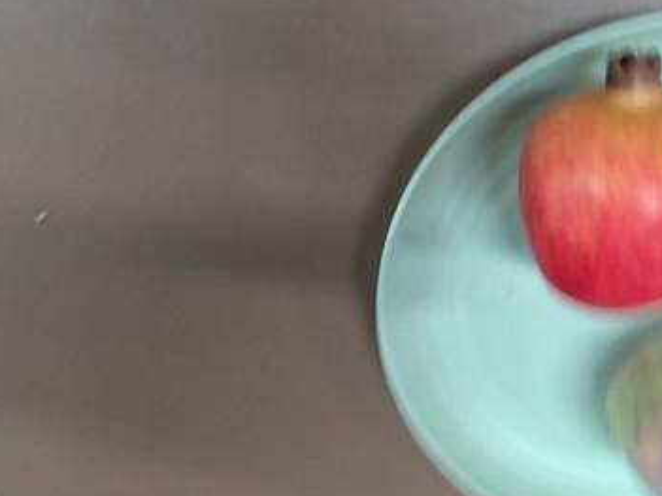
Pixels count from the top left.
Depth comparison between the surface at (193, 289) and the surface at (512, 195): which is farther?

the surface at (193, 289)

Depth comparison between the surface at (134, 395) and the surface at (472, 361): which is farther?

the surface at (134, 395)

Give me the range from the camera to the surface at (304, 368).

358 millimeters

For this image, determine the depth of the surface at (185, 210).

344 millimeters

Checking: how far is the surface at (304, 368) from the surface at (512, 195)?

131 millimeters

